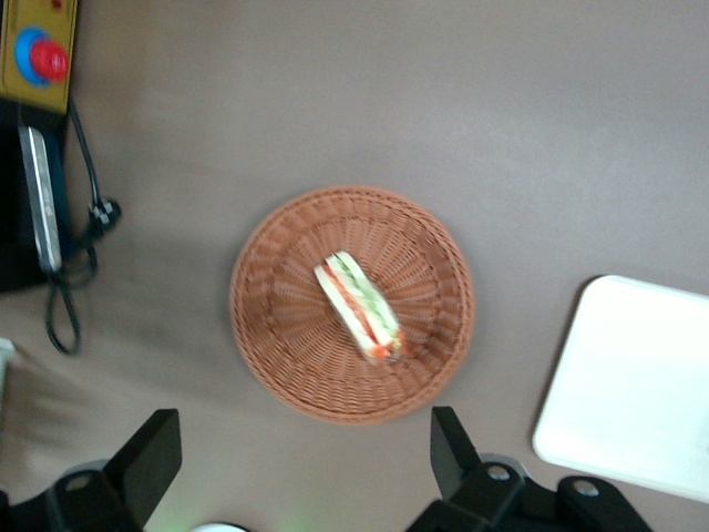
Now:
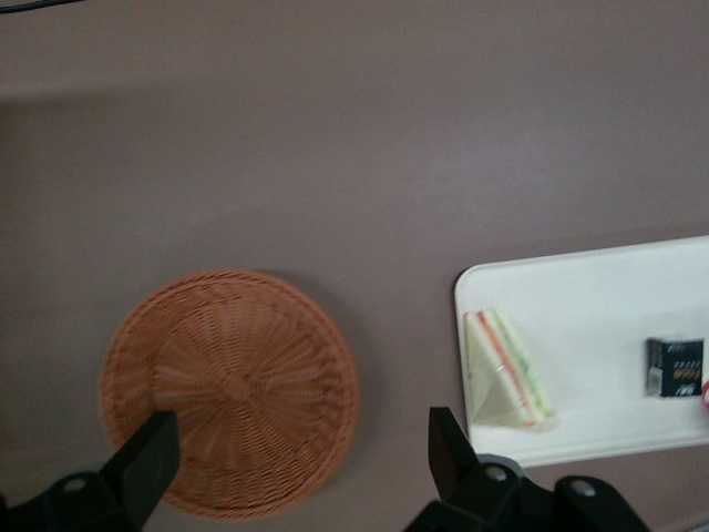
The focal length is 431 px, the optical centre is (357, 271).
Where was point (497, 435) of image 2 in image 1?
[562, 432]
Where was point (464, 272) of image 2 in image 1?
[599, 277]
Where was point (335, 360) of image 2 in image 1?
[456, 313]
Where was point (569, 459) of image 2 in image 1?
[617, 478]
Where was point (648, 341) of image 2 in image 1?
out of view
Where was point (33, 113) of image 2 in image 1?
out of view
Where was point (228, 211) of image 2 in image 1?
[405, 138]
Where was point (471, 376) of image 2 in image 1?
[562, 373]
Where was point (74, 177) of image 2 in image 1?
[273, 53]
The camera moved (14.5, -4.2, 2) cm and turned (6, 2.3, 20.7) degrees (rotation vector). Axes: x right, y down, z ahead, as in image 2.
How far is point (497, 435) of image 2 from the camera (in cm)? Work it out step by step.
In image 1: (562, 432)
Lens distortion: small
Without the rotation = (562, 432) rotated by (-6, -2.3, -20.7) degrees = (600, 398)
Shift in x = 600 − 497 = 103 px
Pixels from centre = 600 − 357 = 243 px
Depth = (focal length × move right − pixels from centre × move ahead) / shift = (431 × 14.5 − 243 × 2) / 103 = (6249.5 − 486) / 103 = 5763.5 / 103 = 56.0 cm
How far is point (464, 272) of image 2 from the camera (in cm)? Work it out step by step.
In image 1: (599, 277)
Lens distortion: small
Without the rotation = (599, 277) rotated by (-6, -2.3, -20.7) degrees = (571, 240)
Shift in x = 571 − 464 = 107 px
Pixels from centre = 571 − 357 = 214 px
Depth = (focal length × move right − pixels from centre × move ahead) / shift = (431 × 14.5 − 214 × 2) / 107 = (6249.5 − 428) / 107 = 5821.5 / 107 = 54.4 cm
